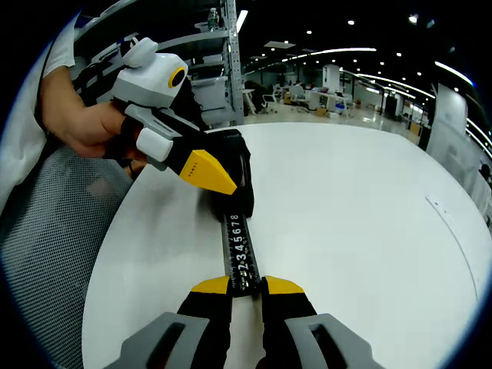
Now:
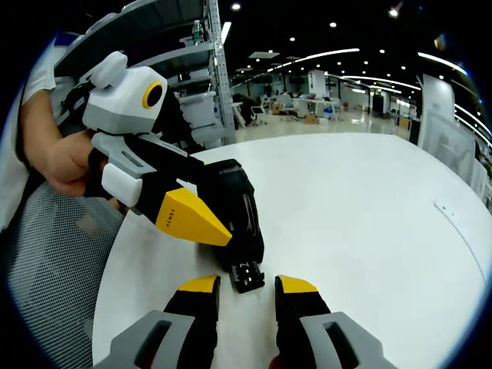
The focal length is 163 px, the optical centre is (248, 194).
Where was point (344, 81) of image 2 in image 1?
[359, 79]
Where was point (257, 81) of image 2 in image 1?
[271, 69]
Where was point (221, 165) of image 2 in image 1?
[225, 132]
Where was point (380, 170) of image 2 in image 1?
[378, 163]
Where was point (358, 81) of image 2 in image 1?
[373, 81]
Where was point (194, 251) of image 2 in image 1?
[194, 212]
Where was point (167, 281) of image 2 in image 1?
[167, 237]
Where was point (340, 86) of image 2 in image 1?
[354, 83]
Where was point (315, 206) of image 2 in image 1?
[309, 184]
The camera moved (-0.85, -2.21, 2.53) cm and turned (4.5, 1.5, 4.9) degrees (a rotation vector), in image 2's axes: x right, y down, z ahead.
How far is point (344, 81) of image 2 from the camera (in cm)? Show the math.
Match in image 1: (359, 79)
Lens distortion: too large to triangulate
Depth: about 400.7 cm
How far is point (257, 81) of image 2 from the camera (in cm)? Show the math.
Match in image 1: (271, 69)
Lens distortion: too large to triangulate
Depth: about 474.3 cm
